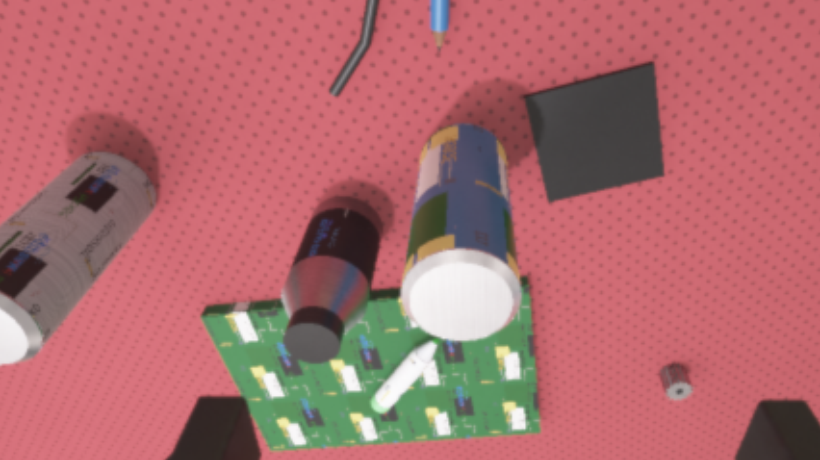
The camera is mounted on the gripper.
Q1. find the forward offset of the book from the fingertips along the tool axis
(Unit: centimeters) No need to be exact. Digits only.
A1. 24

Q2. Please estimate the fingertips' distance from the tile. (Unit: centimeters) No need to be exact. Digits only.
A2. 26

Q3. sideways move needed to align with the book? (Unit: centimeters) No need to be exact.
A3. 8 left

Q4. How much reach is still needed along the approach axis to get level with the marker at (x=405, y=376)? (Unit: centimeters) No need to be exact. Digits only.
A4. 23

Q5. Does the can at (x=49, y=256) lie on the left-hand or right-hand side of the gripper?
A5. left

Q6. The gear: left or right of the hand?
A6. right

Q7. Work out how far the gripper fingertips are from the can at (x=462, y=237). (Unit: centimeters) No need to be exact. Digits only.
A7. 13

